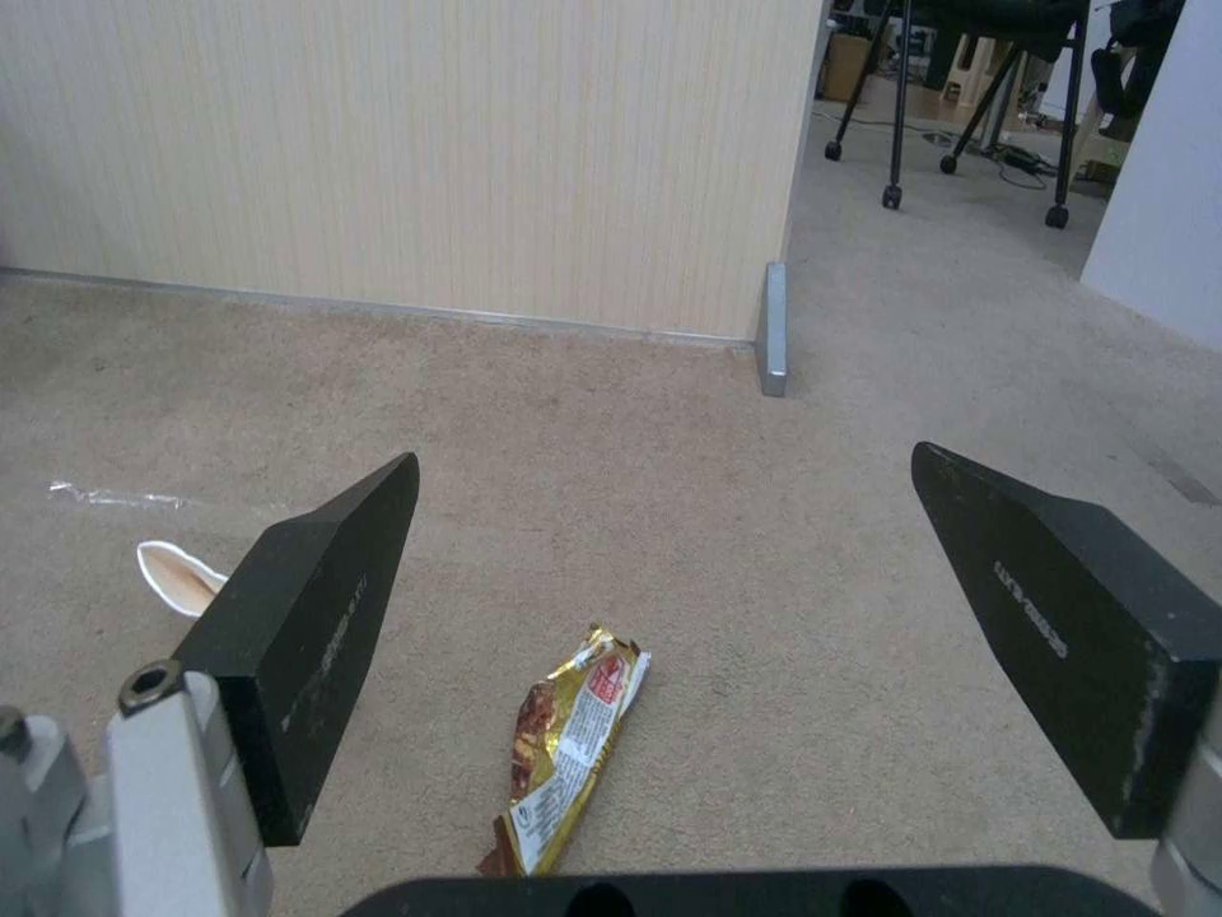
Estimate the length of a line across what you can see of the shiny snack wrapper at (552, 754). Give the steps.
Physical size ≈ 6.9 cm
Edge pixels: (513, 736), (600, 776)
Size in pixels = √((600 - 513)² + (776 - 736)²) = 96 px
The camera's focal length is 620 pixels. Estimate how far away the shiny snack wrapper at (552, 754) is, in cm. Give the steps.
Depth = focal length × physical size / size in pixels = 620 × 6.9 / 96 = 44.6 cm
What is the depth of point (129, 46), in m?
0.868
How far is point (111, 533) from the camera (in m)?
0.615
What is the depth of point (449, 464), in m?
0.743
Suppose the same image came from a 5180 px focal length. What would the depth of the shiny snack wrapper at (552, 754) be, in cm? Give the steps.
Depth = focal length × physical size / size in pixels = 5180 × 6.9 / 96 = 372.3 cm
